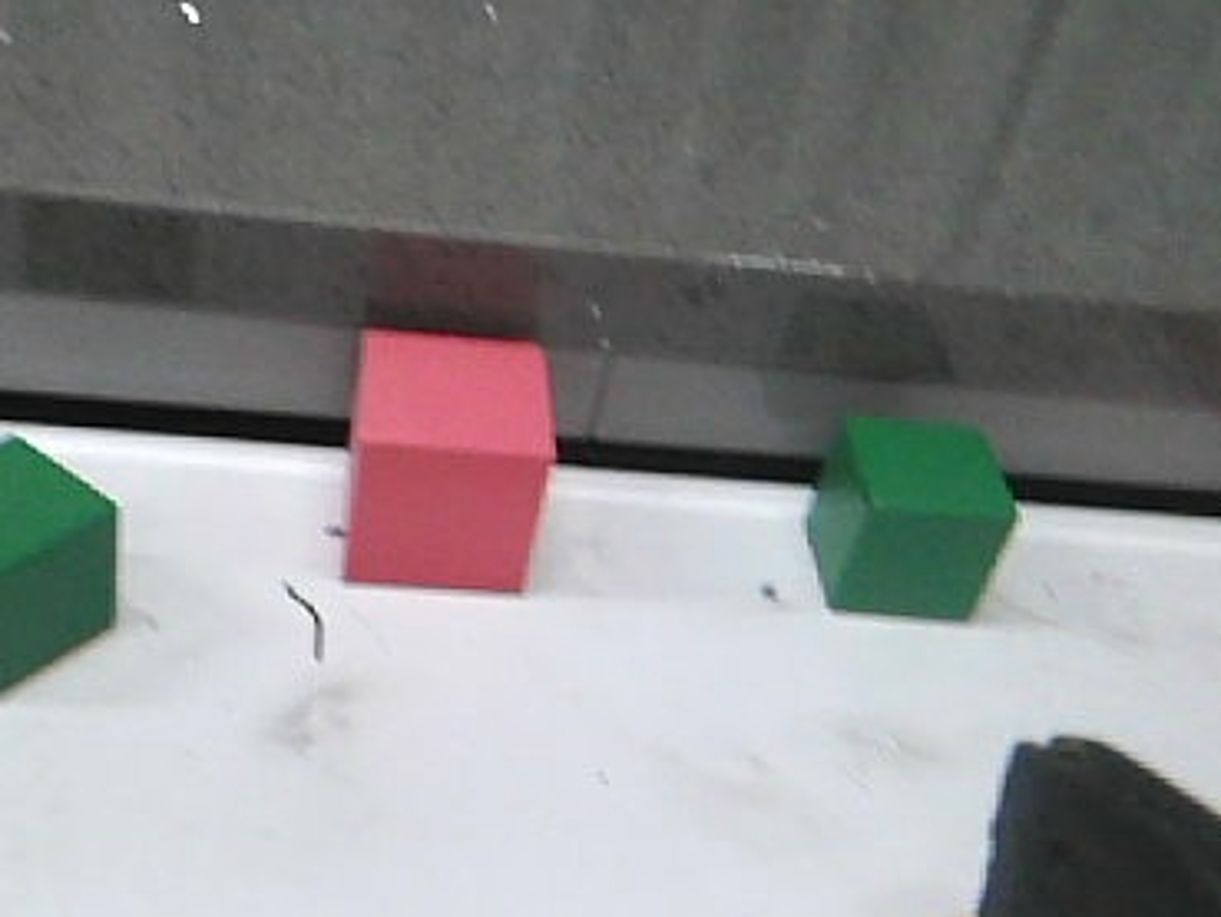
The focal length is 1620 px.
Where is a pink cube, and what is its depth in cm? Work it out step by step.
Pixel: (454, 408)
Opposite edges: (443, 583), (460, 339)
Apparent size = √((460 - 443)² + (583 - 339)²) = 245 px
Physical size ≈ 7.8 cm
Distance = focal length × physical size / apparent size = 1620 × 7.8 / 245 = 51.6 cm
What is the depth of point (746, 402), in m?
0.562
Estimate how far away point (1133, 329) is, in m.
0.541
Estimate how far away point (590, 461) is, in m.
0.581
